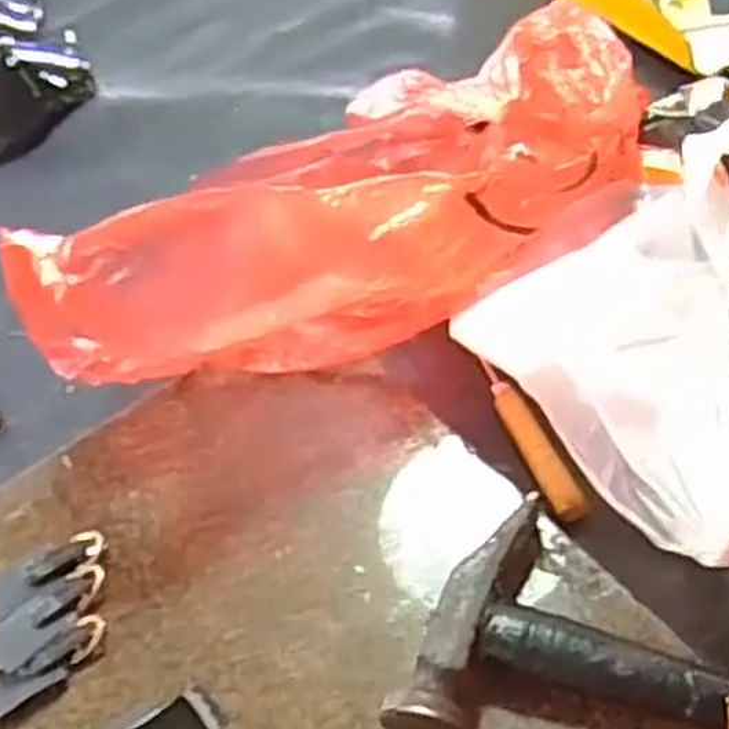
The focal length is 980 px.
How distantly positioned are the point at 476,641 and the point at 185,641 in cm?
10.7

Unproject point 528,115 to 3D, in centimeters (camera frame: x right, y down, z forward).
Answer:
(6.5, -9.7, 38.5)

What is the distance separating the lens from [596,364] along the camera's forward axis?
0.329 metres

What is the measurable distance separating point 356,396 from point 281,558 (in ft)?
0.254

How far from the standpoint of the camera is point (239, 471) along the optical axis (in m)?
0.398

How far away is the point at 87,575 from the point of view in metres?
0.373

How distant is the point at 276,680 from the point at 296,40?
0.435 meters

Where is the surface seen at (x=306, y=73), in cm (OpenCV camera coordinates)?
(-3.0, -17.3, 61.7)

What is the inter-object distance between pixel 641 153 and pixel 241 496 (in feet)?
0.765

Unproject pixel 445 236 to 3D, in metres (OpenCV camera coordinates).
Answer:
(0.033, -0.048, 0.378)

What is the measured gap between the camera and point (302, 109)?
0.593 metres

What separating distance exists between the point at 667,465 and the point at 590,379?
0.128 ft

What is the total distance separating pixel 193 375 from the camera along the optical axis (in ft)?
1.426

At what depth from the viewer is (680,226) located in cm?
37.5

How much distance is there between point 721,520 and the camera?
0.308 m

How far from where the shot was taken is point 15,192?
1.868 ft

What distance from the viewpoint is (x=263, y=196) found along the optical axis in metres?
0.350
